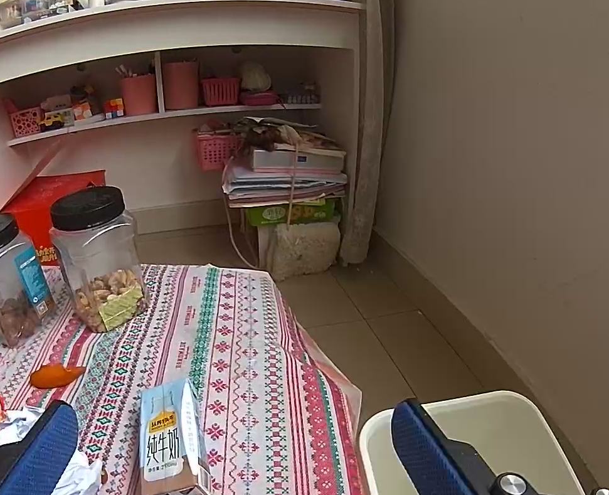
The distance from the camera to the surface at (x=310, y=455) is 31 cm.
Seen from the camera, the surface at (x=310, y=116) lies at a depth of 119 cm.
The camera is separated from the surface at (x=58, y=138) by 102 cm.
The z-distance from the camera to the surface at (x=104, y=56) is 70 cm.
